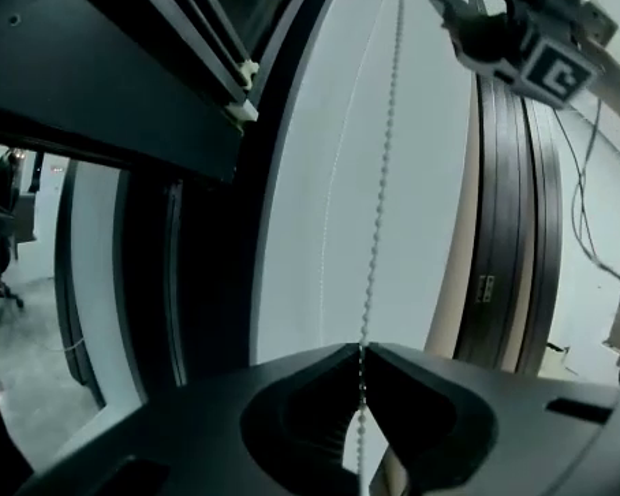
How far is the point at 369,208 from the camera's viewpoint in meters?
0.249

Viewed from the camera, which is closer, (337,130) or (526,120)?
(337,130)

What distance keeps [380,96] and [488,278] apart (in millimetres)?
363

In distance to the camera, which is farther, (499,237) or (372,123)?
(499,237)

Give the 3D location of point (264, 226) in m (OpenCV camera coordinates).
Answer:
(-0.056, -0.026, 0.255)

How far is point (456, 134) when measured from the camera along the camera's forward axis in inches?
8.49

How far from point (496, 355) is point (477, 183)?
0.460m

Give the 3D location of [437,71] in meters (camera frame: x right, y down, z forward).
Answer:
(0.173, -0.264, 0.205)

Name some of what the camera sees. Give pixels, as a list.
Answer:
- bead chain [384,163]

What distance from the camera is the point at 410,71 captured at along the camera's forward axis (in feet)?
0.696

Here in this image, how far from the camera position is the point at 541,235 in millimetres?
344

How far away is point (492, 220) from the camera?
27.5 cm

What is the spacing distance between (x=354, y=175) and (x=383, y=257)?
4.37 inches

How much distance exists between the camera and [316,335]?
0.275 meters

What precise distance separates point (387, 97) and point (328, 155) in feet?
0.382

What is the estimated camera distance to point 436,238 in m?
0.240

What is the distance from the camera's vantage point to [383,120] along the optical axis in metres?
0.229
